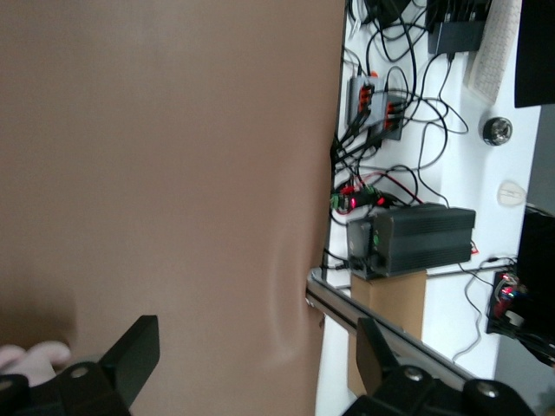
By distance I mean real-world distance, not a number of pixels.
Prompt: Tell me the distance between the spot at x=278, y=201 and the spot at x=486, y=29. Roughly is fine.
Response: ~25 inches

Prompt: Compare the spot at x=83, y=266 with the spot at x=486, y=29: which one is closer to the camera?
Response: the spot at x=83, y=266

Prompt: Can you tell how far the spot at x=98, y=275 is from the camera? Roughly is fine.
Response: ~21 inches

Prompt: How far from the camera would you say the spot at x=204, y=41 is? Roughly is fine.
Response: ~21 inches

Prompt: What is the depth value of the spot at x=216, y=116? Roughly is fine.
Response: ~22 inches

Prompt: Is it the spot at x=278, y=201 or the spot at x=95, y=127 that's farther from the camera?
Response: the spot at x=278, y=201

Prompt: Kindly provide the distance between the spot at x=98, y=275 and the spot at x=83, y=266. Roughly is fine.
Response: ~1 inch

